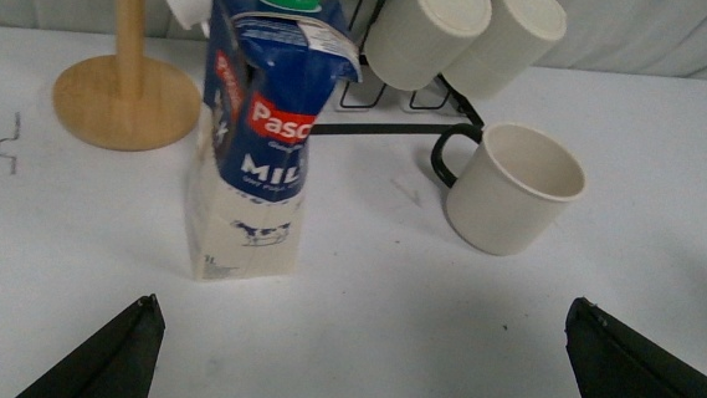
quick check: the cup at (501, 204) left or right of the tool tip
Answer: Right.
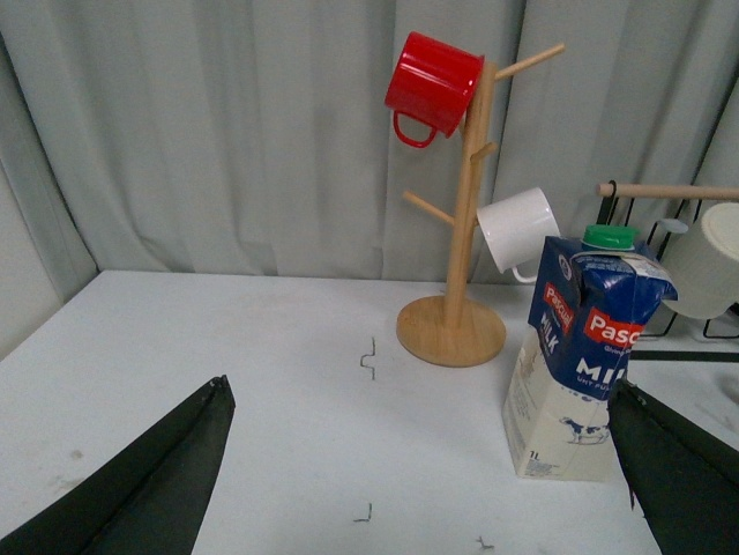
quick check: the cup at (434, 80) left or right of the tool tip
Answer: Right.
